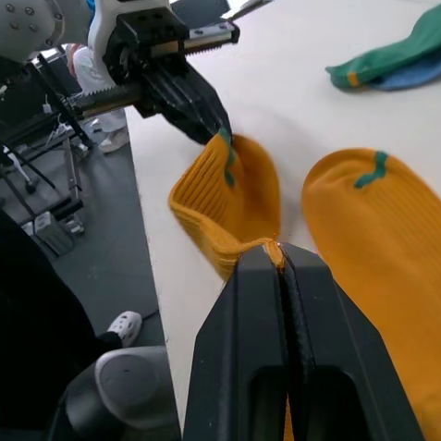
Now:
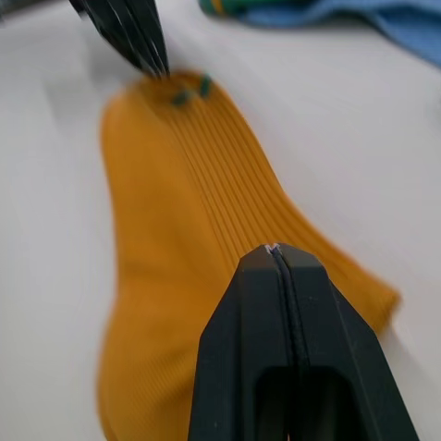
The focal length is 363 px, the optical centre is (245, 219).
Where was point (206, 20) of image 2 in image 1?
[344, 97]
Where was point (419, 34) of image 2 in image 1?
out of view
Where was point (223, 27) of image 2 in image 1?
[364, 98]
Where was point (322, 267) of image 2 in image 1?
on the gripper
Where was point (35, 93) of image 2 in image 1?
hidden
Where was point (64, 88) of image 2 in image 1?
hidden
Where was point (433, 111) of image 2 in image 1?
out of view
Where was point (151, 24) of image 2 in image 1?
moved
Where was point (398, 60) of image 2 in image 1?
out of view
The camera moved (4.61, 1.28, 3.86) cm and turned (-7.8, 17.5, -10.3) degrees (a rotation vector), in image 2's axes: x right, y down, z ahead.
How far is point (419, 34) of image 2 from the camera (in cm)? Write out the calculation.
In image 1: out of view, so can't triangulate
Depth by eye ≈ 26.0 cm
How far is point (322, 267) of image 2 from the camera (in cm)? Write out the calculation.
In image 1: it moves with the camera, so can't triangulate
Depth by eye ≈ 7.5 cm
